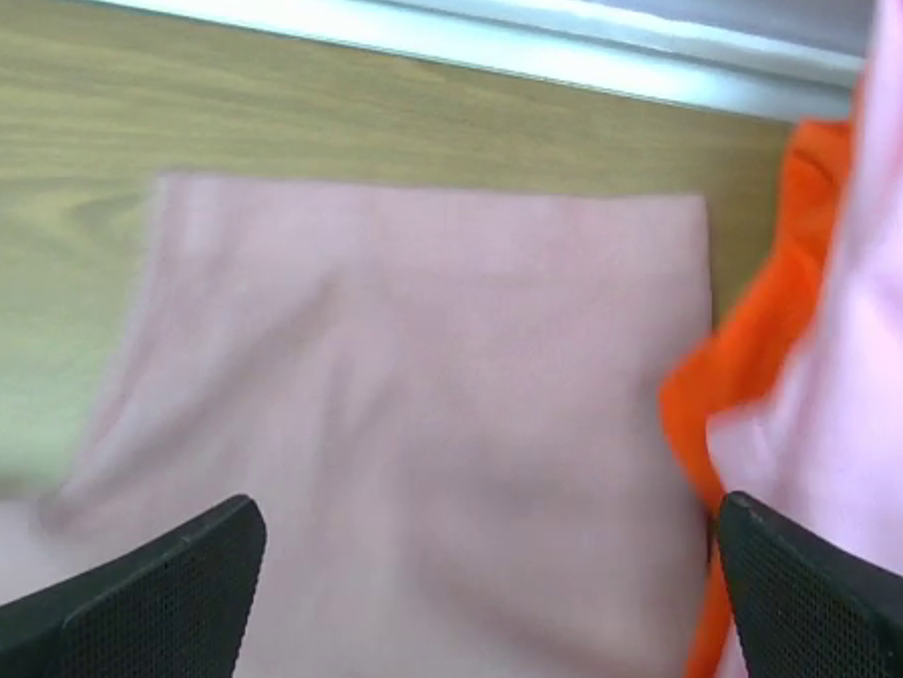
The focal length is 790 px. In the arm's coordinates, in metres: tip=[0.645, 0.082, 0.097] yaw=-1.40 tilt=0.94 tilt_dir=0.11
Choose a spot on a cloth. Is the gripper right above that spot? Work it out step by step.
Cloth: at (419, 371)
Where the gripper would land: (472, 493)
Error right in the picture ≈ -0.015 m
Error up in the picture ≈ 0.034 m
Picture right, in the arm's axes = (cos(yaw), sin(yaw)) = (cos(-1.40), sin(-1.40)) = (0.170, -0.985)
Picture up, in the arm's axes = (-sin(yaw), cos(yaw)) = (0.985, 0.170)
Move = error right × picture right + error up × picture up = -0.015 × (0.170, -0.985) + 0.034 × (0.985, 0.170) = (0.031, 0.021) m
New position = tip + move = (0.645, 0.082) + (0.031, 0.021) = (0.676, 0.103) m
Distance to move = √(0.031² + 0.021²) = 0.037 m
Lined up (within 0.02 m)? 0.037 ≥ 0.02, so no
